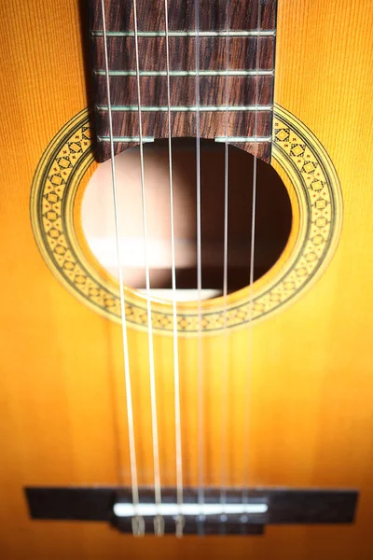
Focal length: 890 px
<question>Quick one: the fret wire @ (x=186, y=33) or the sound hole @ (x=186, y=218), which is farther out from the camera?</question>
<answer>sound hole</answer>
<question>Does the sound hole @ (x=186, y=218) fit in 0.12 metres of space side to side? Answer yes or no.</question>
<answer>yes</answer>
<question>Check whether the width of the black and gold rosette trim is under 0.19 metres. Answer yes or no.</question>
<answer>yes</answer>
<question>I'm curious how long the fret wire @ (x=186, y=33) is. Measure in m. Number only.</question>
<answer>0.062</answer>
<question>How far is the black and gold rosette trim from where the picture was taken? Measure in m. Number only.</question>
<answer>0.342</answer>
